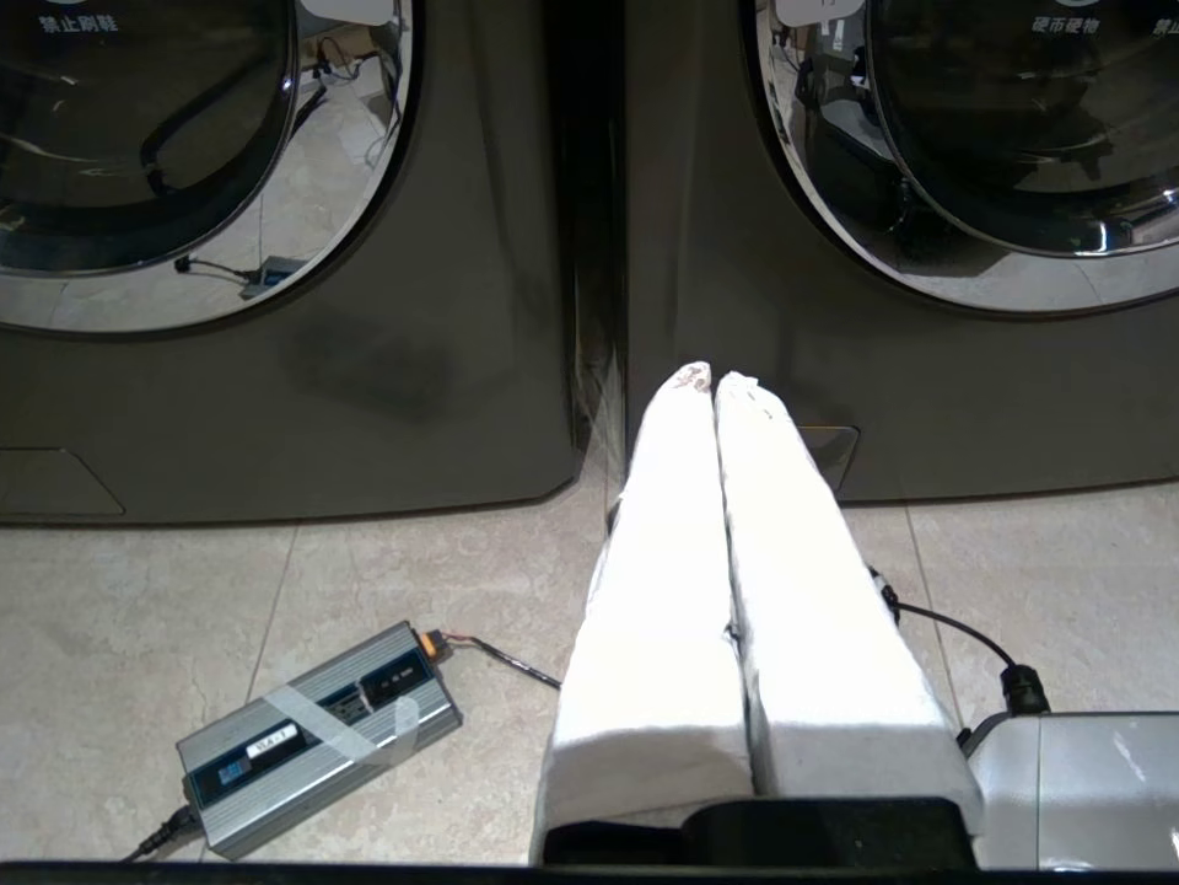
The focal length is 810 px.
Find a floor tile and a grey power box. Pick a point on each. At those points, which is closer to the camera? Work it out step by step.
Floor tile: pixel (1083, 575), depth ≈ 84.8 cm
Grey power box: pixel (329, 729), depth ≈ 68.1 cm
Depths: 68.1 < 84.8
Closer: grey power box
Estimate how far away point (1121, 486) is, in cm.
91.6
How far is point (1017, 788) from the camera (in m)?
0.480
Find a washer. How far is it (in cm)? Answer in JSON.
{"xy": [1017, 219], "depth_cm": 59.2}
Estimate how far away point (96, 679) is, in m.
0.756
